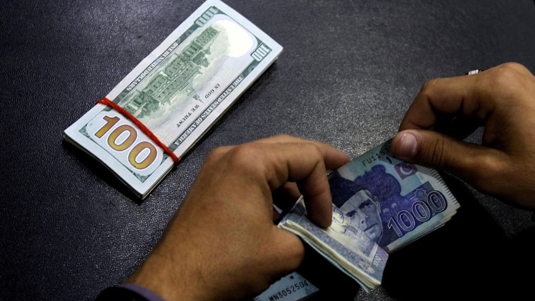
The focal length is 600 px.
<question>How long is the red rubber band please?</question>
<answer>2.5 in</answer>
